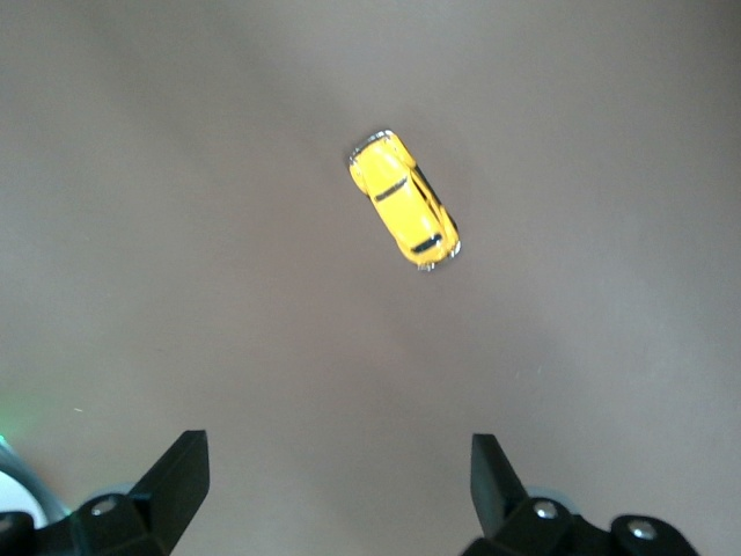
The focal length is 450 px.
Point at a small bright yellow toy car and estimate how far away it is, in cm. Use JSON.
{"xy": [384, 170], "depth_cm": 33.8}
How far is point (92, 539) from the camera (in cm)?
9.4
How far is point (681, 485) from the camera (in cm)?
40.1
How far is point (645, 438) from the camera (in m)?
0.39
